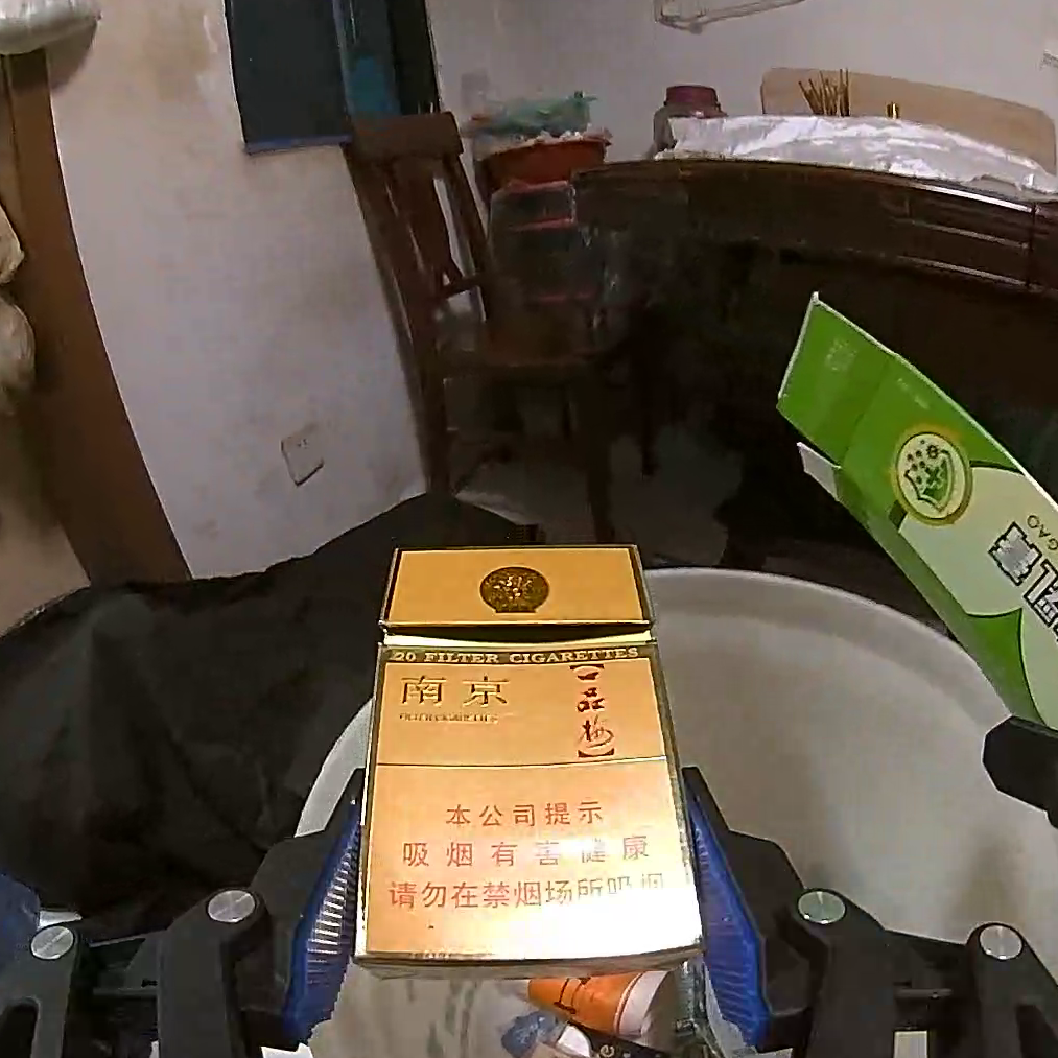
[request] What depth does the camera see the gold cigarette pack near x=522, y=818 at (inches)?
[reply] 4.0 in
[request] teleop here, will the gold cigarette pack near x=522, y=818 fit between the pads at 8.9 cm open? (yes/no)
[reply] yes
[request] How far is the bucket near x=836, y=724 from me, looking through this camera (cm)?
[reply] 24.8 cm
